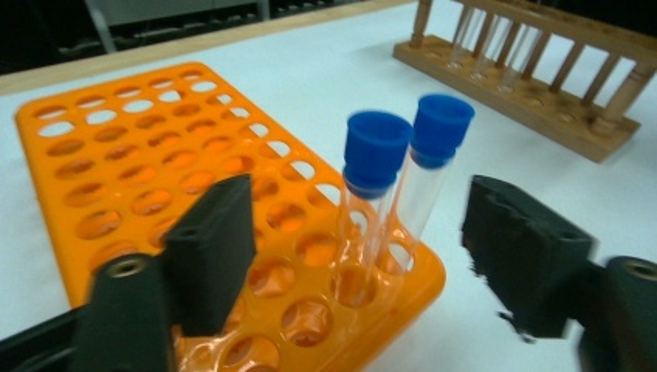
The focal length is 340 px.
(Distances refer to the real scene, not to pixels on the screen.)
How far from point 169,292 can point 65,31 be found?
7.298 feet

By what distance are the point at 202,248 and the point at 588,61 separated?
525 mm

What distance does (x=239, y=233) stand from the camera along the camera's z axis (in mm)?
86

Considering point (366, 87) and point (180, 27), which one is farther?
point (180, 27)

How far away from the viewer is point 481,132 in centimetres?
29.7

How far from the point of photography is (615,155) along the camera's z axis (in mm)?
282

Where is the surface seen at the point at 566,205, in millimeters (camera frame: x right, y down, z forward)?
(168, 13, 237)

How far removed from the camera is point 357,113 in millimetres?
86

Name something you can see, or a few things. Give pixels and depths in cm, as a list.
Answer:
- orange rack [116,148]: 18.5 cm
- blue cap [375,148]: 8.1 cm

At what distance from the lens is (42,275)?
0.179 m

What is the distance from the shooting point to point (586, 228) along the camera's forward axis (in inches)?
8.74

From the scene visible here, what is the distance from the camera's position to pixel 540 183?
25.2cm

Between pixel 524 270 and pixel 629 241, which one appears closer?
pixel 524 270

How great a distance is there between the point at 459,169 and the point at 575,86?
0.736 feet

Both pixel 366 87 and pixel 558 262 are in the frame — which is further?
pixel 366 87

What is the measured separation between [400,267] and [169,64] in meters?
0.342

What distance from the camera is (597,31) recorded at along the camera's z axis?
0.245m

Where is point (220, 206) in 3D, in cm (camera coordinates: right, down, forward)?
(-2.5, 0.5, 7.9)
